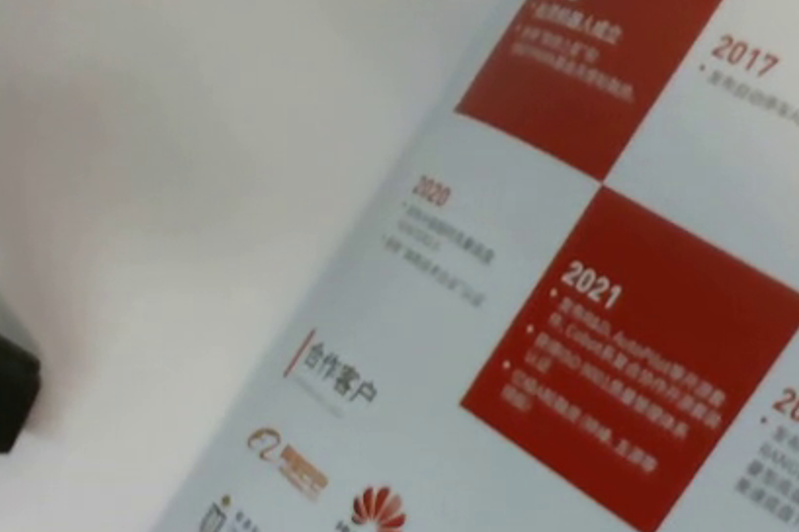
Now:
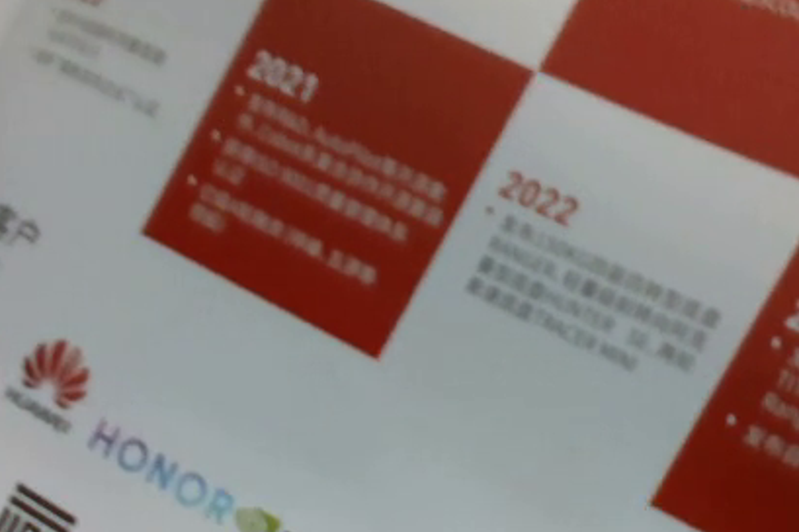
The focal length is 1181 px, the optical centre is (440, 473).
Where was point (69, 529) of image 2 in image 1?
out of view
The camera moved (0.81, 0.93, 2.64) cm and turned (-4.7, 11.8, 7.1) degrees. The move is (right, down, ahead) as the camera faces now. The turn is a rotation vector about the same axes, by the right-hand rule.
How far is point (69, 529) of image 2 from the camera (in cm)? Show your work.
Match in image 1: out of view, so can't triangulate
Depth by eye ≈ 20.9 cm
